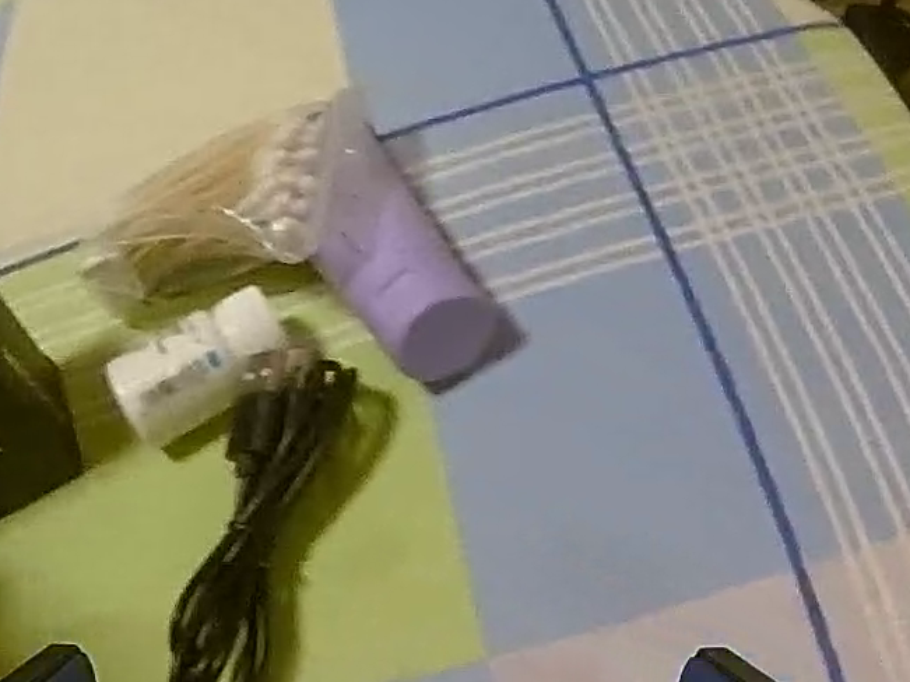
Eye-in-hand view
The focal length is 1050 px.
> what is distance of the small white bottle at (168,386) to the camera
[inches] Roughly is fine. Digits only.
11
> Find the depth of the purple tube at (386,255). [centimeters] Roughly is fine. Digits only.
27
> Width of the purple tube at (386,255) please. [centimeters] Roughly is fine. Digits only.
3
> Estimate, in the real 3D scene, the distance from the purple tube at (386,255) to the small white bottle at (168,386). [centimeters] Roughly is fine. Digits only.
7
